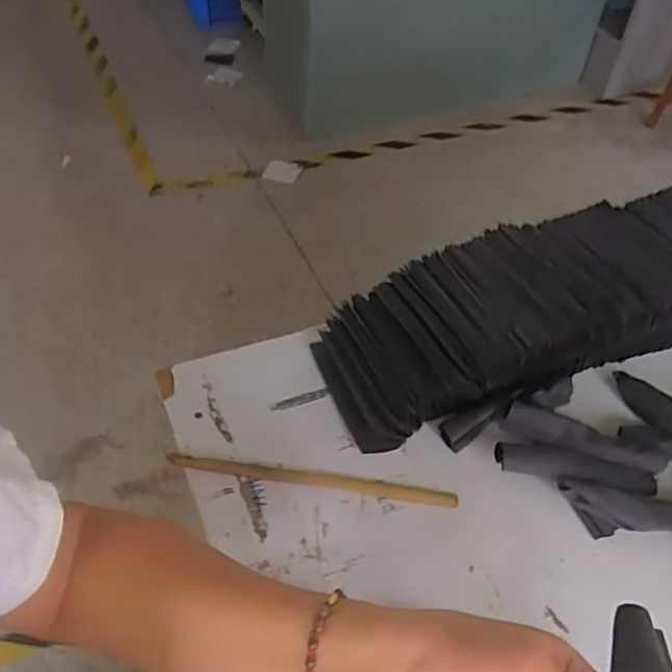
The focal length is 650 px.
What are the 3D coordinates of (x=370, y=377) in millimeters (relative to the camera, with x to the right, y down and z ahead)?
(35, 47, 647)

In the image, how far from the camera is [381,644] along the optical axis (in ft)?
0.99

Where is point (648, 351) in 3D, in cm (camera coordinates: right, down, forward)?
(34.8, 2.3, 72.3)

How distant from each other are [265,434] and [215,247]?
1569mm

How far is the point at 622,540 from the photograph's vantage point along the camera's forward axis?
55.6cm

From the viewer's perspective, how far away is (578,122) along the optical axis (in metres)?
2.58

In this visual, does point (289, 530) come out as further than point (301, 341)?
No

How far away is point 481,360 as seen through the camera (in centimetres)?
57.4

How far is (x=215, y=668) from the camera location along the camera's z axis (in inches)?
12.83

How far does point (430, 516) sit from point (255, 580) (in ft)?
0.85

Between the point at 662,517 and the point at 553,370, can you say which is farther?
the point at 553,370

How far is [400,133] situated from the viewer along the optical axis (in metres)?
2.58

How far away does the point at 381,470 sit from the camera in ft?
1.97

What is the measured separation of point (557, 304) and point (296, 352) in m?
0.27

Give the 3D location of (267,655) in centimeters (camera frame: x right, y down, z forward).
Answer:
(-3.5, 16.5, 31.3)

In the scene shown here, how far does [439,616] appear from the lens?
315 mm

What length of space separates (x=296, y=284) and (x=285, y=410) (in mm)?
1428

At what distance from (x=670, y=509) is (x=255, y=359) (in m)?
0.42

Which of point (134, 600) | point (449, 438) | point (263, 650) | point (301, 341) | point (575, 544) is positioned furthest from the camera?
point (301, 341)

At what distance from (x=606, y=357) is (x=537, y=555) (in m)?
0.25

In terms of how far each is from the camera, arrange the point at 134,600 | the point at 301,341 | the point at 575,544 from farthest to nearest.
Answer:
1. the point at 301,341
2. the point at 575,544
3. the point at 134,600

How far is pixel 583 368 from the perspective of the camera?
69.6cm
